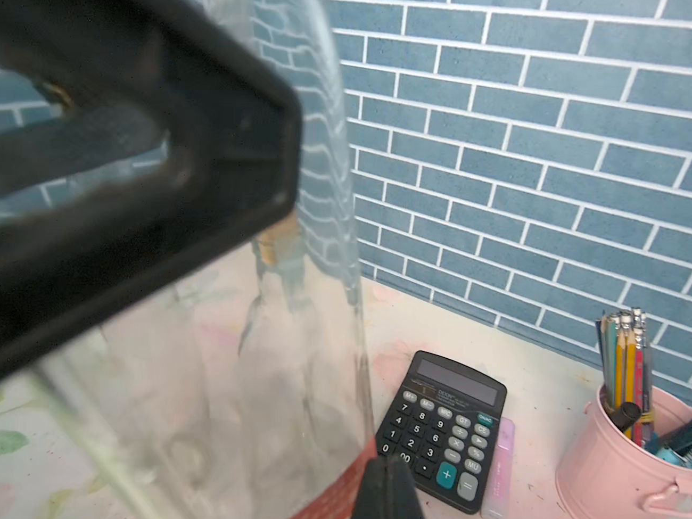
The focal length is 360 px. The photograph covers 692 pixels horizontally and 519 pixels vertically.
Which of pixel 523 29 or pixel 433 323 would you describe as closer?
pixel 523 29

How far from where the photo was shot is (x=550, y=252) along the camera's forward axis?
53.2 centimetres

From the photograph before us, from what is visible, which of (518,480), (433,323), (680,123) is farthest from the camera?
(433,323)

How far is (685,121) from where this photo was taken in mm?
402

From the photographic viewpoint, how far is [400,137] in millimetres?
613

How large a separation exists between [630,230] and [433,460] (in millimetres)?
397

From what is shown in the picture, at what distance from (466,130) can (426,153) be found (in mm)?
74

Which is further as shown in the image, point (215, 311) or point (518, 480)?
point (518, 480)

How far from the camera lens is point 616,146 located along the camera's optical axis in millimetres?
446

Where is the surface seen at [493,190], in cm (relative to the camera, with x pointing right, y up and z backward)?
(23.6, 10.1, -55.2)

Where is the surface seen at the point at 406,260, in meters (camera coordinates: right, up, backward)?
(0.121, -0.003, -0.689)

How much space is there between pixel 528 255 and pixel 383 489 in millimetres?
558

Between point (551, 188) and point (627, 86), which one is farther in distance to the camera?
point (551, 188)

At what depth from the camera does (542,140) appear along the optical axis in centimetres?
49.1

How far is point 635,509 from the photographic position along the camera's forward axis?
11.50 inches

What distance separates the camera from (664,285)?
46.2 cm

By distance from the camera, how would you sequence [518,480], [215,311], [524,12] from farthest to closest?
[524,12] > [518,480] > [215,311]

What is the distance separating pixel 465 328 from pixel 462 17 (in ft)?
1.44

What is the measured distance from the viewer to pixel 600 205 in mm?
477

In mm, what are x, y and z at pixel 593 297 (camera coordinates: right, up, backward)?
(381, -55, -518)

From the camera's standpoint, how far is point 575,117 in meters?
0.46

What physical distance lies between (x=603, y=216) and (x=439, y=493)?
41.0 centimetres

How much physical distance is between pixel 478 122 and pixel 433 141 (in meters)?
0.08
